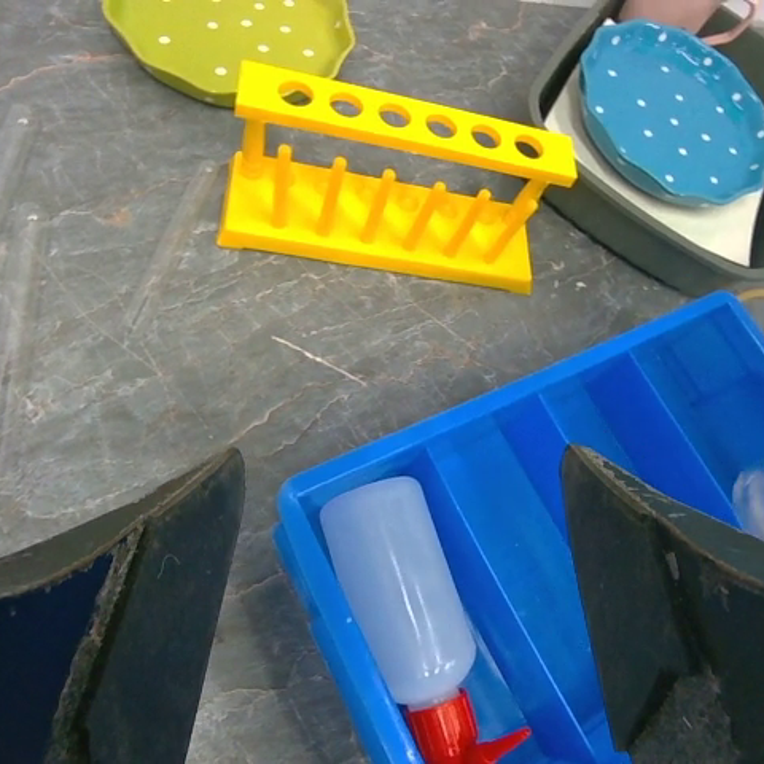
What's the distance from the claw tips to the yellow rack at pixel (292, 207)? About 34 centimetres
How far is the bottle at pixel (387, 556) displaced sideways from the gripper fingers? Left: 1 centimetre
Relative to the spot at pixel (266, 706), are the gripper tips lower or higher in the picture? Higher
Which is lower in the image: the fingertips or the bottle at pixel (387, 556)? The bottle at pixel (387, 556)
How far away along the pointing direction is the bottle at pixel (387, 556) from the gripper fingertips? About 5 centimetres
